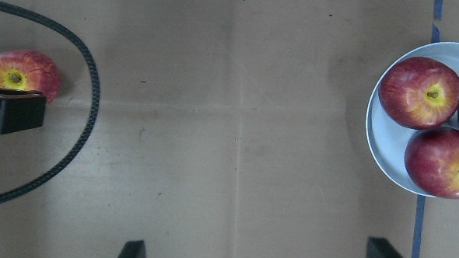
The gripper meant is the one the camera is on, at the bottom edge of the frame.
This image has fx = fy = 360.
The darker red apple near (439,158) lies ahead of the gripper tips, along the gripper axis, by 9 inches.
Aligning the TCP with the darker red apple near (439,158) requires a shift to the right.
